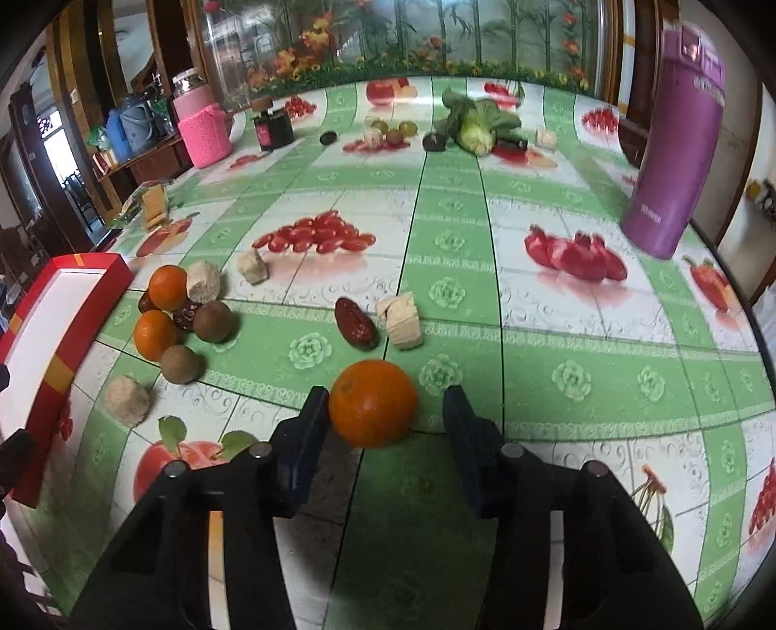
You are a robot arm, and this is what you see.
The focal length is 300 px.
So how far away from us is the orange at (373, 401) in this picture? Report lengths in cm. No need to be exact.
10 cm
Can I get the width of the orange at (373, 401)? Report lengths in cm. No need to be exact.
3 cm
